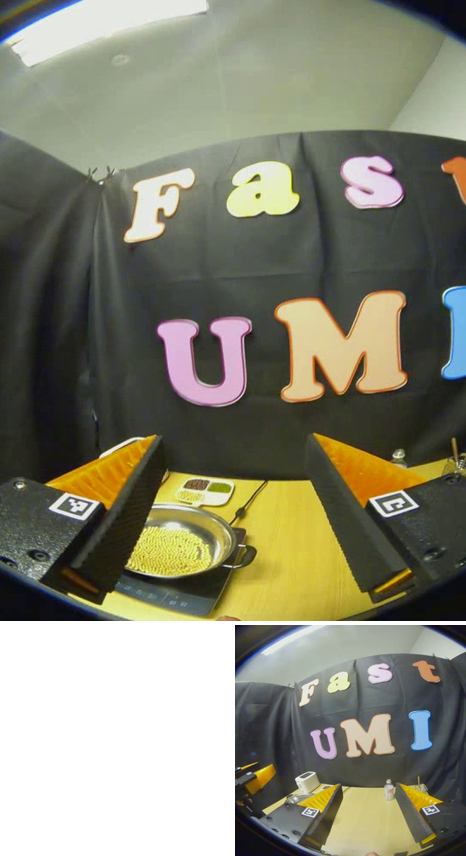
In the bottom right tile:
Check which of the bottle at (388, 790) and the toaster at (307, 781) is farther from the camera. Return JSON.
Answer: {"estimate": "toaster"}
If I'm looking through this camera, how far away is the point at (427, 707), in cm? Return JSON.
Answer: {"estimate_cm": 56.5}
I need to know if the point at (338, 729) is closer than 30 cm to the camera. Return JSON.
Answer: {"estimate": false}
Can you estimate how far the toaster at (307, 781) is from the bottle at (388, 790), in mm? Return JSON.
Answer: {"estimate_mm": 722}
